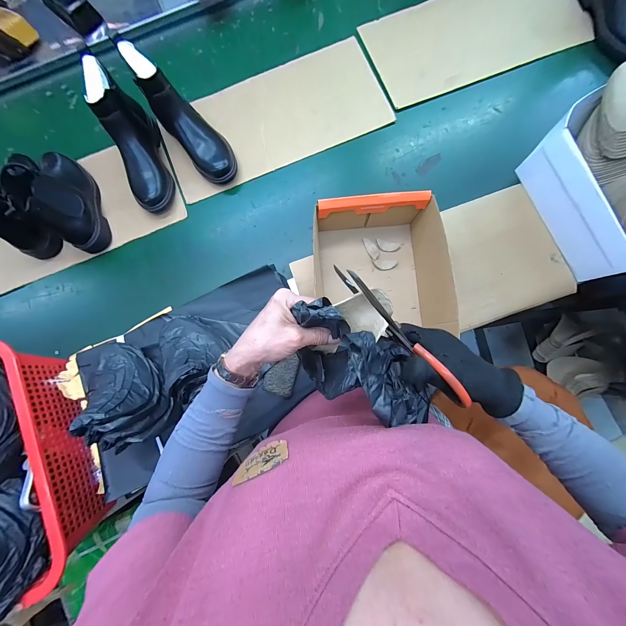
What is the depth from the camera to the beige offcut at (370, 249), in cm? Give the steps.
Edge pixels: (364, 237), (377, 259)
Actual size parallel to the image plane ≈ 5.1 cm
Size in the image = √((377 − 364)² + (259 − 237)²) = 26 px
Focal length ≈ 270 px
Distance = focal length × actual size ÷ size in the image = 270 × 5.1 ÷ 26 = 53.0 cm
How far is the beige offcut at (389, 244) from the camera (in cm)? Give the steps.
Edge pixels: (375, 240), (401, 246)
Actual size parallel to the image plane ≈ 5.3 cm
Size in the image = √((401 − 375)² + (246 − 240)²) = 27 px
Distance = focal length × actual size ÷ size in the image = 270 × 5.3 ÷ 27 = 53.0 cm
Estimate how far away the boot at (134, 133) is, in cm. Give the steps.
Edge pixels: (85, 52), (166, 210)
Actual size parallel to the image plane ≈ 36.9 cm
Size in the image = √((166 − 85)² + (210 − 52)²) = 178 px
Distance = focal length × actual size ÷ size in the image = 270 × 36.9 ÷ 178 = 56.0 cm
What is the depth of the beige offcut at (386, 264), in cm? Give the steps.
Edge pixels: (372, 262), (398, 263)
Actual size parallel to the image plane ≈ 5.1 cm
Size in the image = √((398 − 372)² + (263 − 262)²) = 26 px
Distance = focal length × actual size ÷ size in the image = 270 × 5.1 ÷ 26 = 53.0 cm
